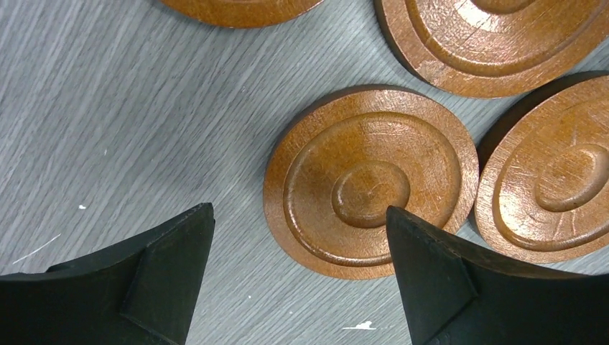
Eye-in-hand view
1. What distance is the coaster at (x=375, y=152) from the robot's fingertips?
roughly 4.7 cm
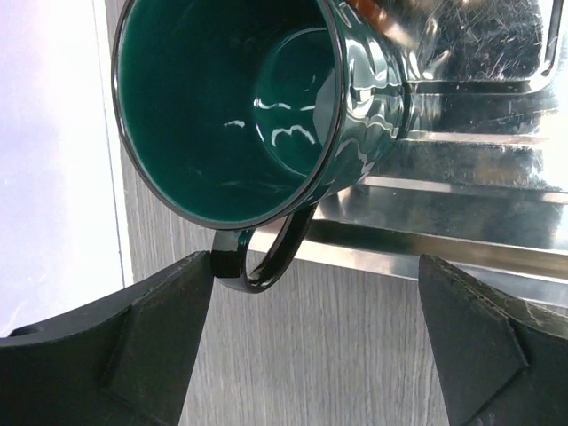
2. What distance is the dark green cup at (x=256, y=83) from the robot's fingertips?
roughly 8.5 cm
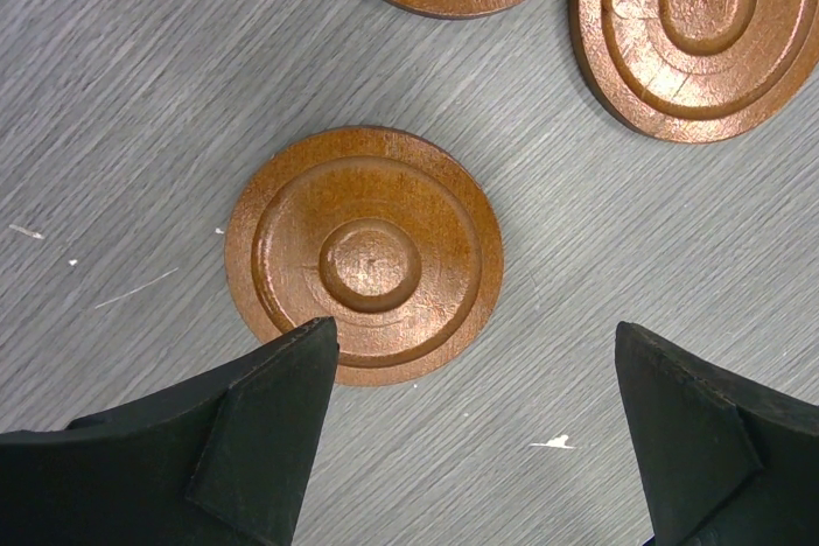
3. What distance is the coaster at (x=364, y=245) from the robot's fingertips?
roughly 7.5 cm
